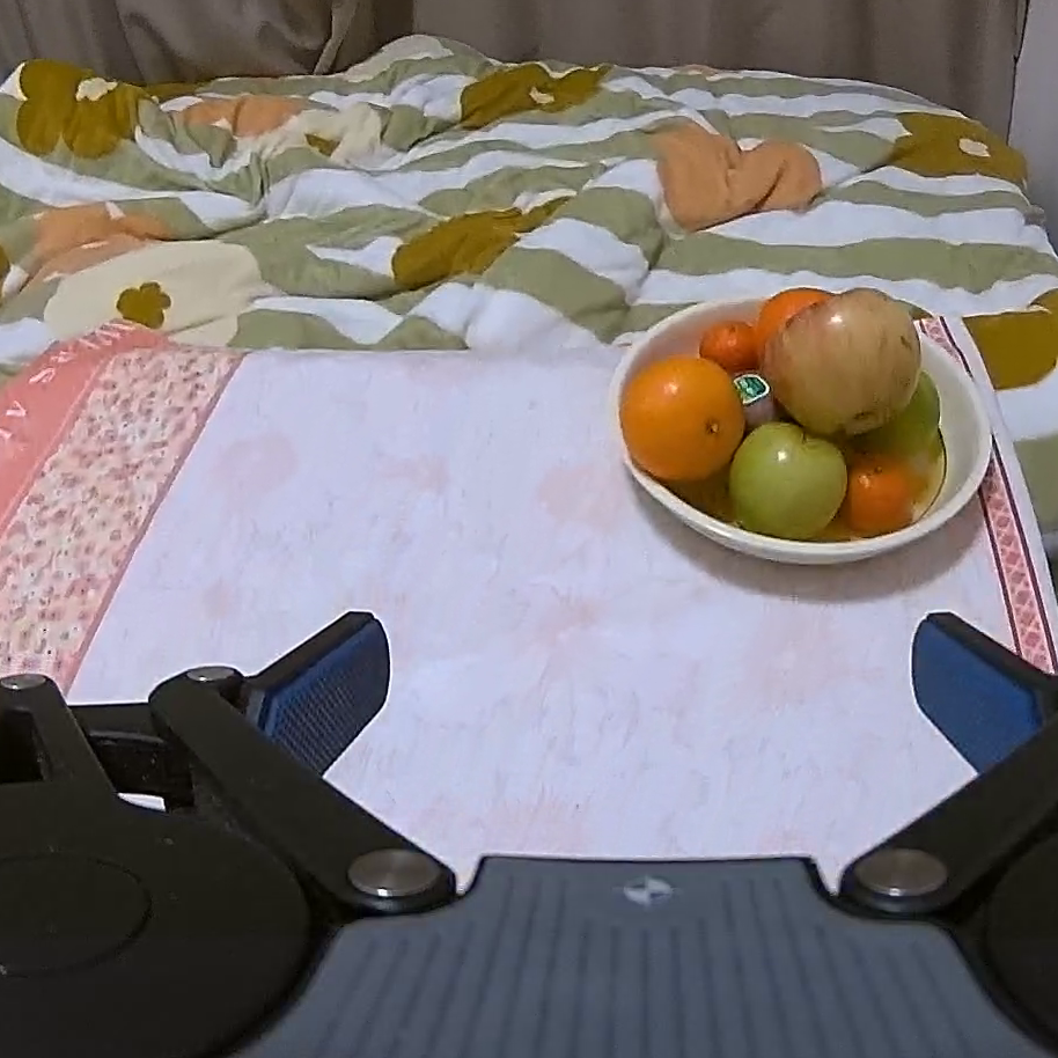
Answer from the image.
In the wrist camera image, does the pale floral cloth at (448, 541) need to be moved right or left to be at the green apple at (786, 479)? Answer: right
Which side of the image would the cream bowl at (963, 465) move toward on its way to the pale floral cloth at (448, 541), the left or the right? Answer: left
For the pale floral cloth at (448, 541), the stationary target, which direction must the large red-green apple at (847, 379) be moved horizontally in the image? Answer: left
Is the large red-green apple at (847, 379) narrow enough to fit in the gripper, which opens to 3 cm? Answer: no
